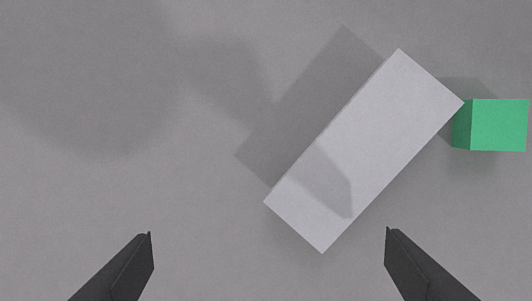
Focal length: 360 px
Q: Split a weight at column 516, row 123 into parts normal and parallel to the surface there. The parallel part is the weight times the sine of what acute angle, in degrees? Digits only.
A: 0
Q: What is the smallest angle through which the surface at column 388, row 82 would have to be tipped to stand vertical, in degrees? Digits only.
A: 90
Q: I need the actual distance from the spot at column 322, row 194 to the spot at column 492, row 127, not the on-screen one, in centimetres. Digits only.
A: 7.1
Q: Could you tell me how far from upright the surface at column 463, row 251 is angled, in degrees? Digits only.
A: 90
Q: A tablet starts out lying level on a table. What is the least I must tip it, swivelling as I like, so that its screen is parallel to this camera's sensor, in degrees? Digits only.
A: 9
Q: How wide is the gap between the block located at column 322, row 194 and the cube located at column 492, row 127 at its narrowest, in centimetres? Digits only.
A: 0.7
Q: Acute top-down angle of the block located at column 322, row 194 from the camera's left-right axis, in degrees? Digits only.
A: 49
